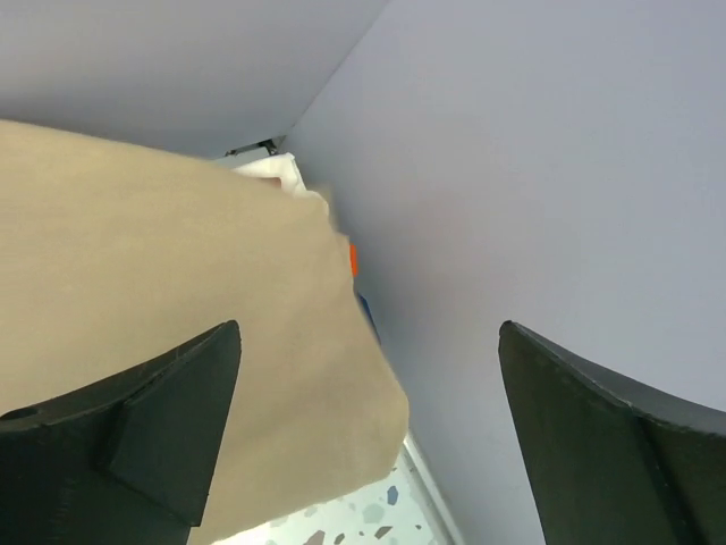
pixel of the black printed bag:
not found
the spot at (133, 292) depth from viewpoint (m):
0.23
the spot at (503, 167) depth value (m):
0.27
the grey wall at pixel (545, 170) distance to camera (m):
0.25
